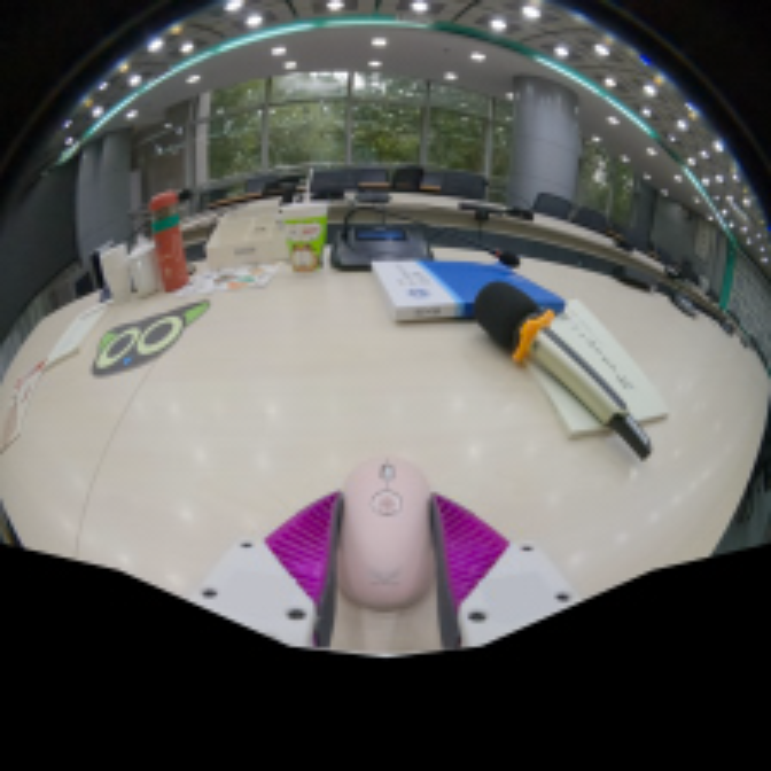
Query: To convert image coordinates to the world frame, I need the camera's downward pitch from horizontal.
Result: 41°
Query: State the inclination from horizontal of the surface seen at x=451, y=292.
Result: 2°
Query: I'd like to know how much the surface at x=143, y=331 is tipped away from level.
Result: 0°
